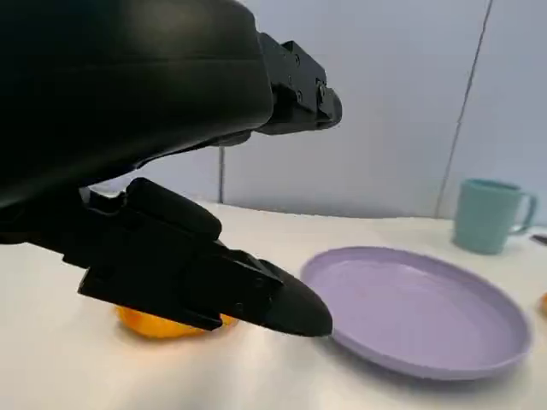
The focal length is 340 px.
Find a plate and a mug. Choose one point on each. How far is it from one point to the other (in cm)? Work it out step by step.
Plate: pixel (414, 313), depth ≈ 32.2 cm
Mug: pixel (489, 202), depth ≈ 44.5 cm
Offset across the image ≈ 18.5 cm
Depth offset = 44.5 - 32.2 = 12.3 cm
Straight-line distance = √(offset across the image² + depth offset²) = √(18.5² + 12.3²) = 22.2 cm
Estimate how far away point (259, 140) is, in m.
0.557
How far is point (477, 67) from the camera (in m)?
0.514
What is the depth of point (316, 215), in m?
0.576
